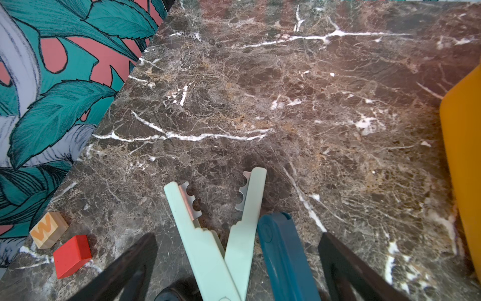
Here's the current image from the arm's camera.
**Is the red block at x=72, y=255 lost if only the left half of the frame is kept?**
No

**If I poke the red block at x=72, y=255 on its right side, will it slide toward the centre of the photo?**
No

